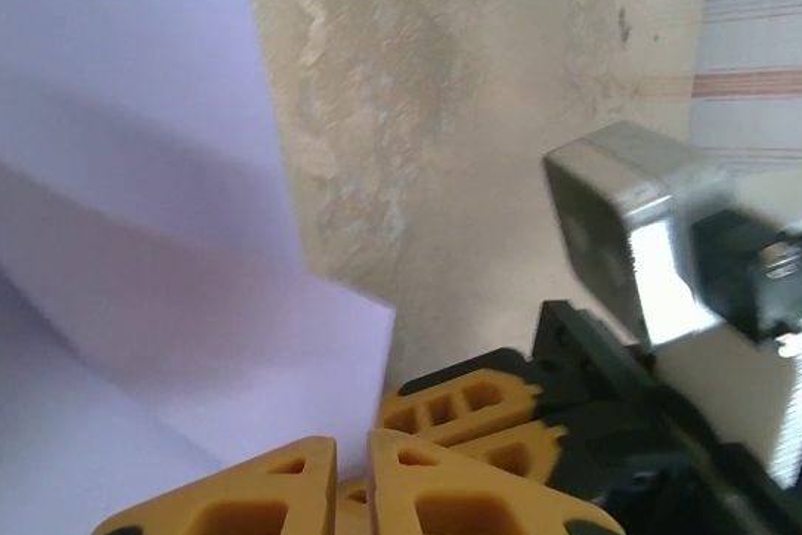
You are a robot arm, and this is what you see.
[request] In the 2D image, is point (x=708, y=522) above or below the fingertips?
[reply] below
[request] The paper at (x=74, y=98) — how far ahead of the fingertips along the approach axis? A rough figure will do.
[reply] around 1 in
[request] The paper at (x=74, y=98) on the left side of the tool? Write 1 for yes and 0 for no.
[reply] 1
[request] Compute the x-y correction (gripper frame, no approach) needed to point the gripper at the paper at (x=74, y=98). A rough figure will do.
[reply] left by 2 in / up by 2 in
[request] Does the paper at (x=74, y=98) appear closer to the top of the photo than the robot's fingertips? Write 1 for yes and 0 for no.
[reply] 1
